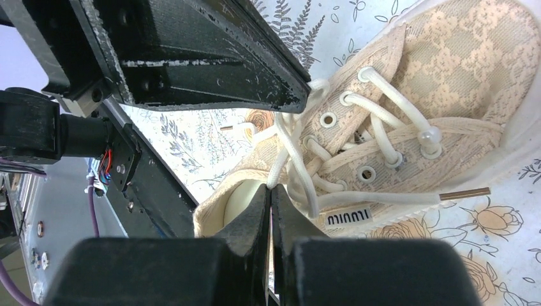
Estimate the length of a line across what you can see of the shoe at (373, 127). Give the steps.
Physical span ~ 8.6 cm
Endpoints: (335, 73), (432, 208)
Span in pixels = sqrt((432 - 335)**2 + (208 - 73)**2) = 166 px
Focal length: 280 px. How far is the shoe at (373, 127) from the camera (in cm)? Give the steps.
Depth = focal length * physical span / span in pixels = 280 * 8.6 / 166 = 14.5 cm
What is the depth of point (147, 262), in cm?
3.2
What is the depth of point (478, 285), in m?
0.154
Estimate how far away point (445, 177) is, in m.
0.127
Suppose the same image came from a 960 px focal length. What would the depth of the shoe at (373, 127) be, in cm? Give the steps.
Depth = focal length * physical span / span in pixels = 960 * 8.6 / 166 = 49.7 cm
